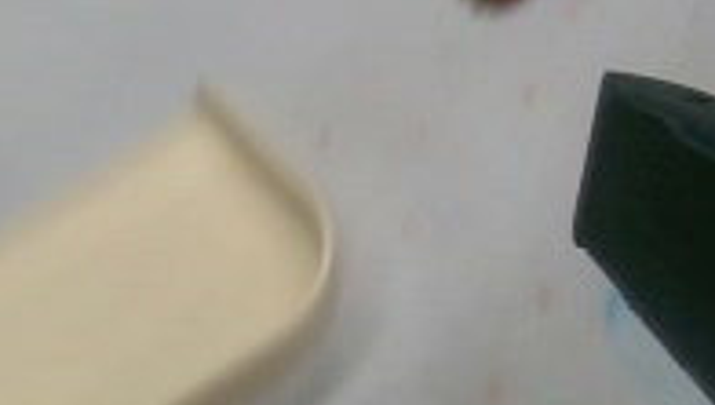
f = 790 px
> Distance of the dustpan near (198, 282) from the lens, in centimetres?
Close to 20.4 centimetres.
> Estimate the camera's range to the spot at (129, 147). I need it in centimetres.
Looks like 23.5 centimetres.
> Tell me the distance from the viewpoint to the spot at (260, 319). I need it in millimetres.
Looks like 196 millimetres.
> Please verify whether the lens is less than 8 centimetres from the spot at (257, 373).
No.
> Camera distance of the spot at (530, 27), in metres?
Close to 0.247 metres.
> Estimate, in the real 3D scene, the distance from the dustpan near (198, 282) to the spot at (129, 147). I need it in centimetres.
It comes to 5.7 centimetres.
